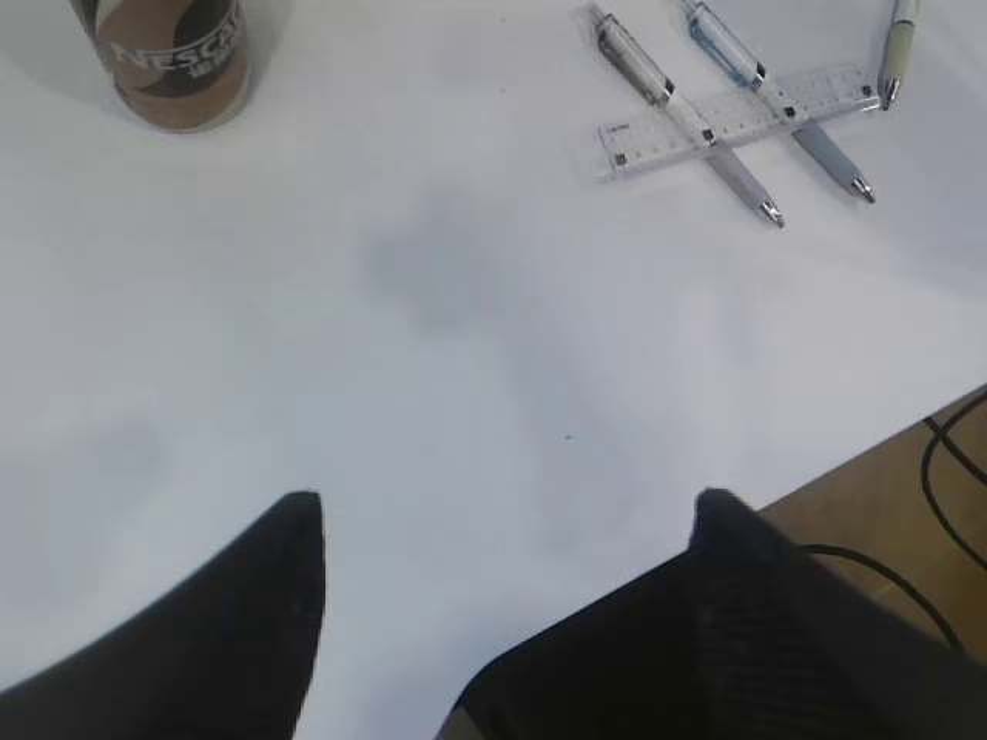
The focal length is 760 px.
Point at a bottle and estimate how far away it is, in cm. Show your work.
Pixel: (170, 62)
Edges: (104, 66), (250, 66)
Span in pixels = 250 - 104 = 146 px
Physical span ≈ 5.6 cm
Depth = focal length * physical span / span in pixels = 760 * 5.6 / 146 = 29.2 cm
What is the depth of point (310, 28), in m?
0.358
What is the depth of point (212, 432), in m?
0.315
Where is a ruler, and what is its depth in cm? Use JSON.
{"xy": [741, 122], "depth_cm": 39.4}
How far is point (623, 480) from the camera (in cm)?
35.1
